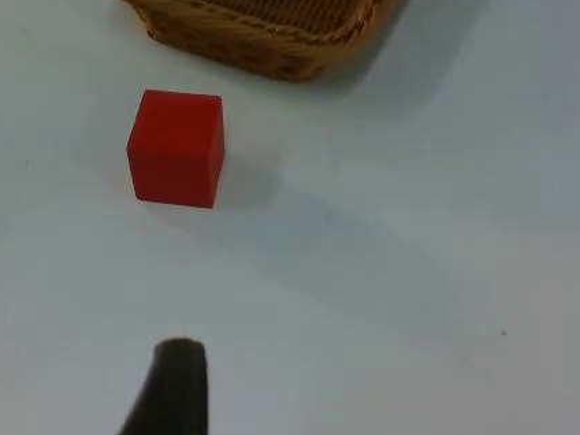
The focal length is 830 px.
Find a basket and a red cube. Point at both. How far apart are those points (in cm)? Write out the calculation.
Basket: pixel (292, 29), depth ≈ 50.8 cm
Red cube: pixel (175, 141), depth ≈ 47.0 cm
Offset in the image plane ≈ 10.0 cm
Depth offset = 50.8 − 47.0 = 3.8 cm
Straight-line distance = √(offset in the image plane² + depth offset²) = √(10.0² + 3.8²) = 10.7 cm
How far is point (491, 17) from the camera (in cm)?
59.3
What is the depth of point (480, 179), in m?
0.50
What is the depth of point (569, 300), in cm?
44.3
